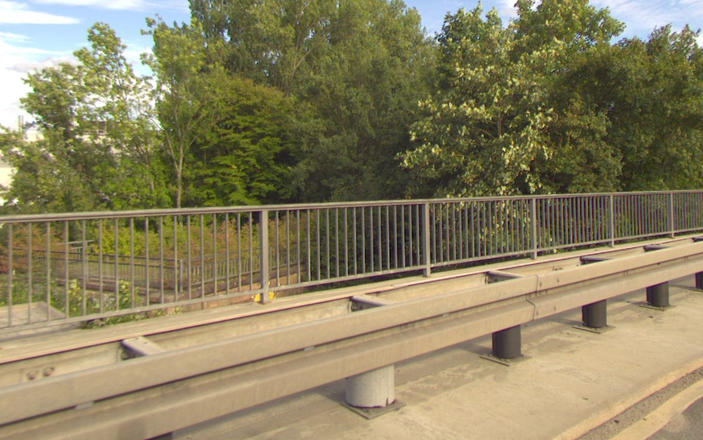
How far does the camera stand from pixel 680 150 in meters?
17.0

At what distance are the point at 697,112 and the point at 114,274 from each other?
20747 mm

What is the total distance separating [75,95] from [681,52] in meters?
27.9

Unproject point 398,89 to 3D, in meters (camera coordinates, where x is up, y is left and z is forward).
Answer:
(7.78, -2.90, 34.90)

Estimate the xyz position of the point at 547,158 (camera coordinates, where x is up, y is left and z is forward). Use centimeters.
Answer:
(185, -614, 1779)

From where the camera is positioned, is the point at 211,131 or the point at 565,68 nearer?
the point at 565,68

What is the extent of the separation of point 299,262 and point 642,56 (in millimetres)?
15518

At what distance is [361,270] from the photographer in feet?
84.5

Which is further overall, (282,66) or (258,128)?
(282,66)

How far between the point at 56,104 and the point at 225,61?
12.4m

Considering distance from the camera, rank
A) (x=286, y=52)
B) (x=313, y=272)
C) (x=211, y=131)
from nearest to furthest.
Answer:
(x=313, y=272), (x=211, y=131), (x=286, y=52)

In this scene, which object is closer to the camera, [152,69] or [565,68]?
[565,68]

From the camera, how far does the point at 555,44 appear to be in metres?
18.3

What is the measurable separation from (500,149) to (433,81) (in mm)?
10558

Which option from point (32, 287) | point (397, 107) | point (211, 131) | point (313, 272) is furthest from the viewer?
point (211, 131)

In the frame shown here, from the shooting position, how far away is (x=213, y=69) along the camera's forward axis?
3282 centimetres

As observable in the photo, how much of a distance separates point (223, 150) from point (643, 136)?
30.0 metres

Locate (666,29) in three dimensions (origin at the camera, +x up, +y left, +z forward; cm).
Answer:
(696, -1203, 2123)

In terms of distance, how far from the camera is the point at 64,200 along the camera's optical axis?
3149 cm

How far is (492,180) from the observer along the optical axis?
18.9 m

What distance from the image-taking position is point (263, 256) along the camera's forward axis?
23017mm

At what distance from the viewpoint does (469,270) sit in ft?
62.9

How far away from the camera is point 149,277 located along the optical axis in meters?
22.2
